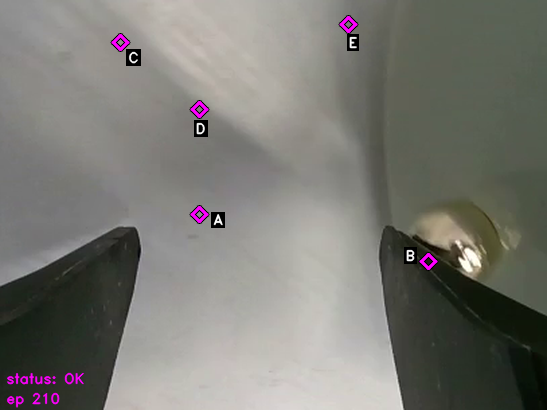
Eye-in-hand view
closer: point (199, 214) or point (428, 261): Point (428, 261)
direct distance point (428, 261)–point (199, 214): 8.0 centimeters
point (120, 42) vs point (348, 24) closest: Point (120, 42)
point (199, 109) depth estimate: 15.7 centimeters
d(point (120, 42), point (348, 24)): 7.4 centimeters
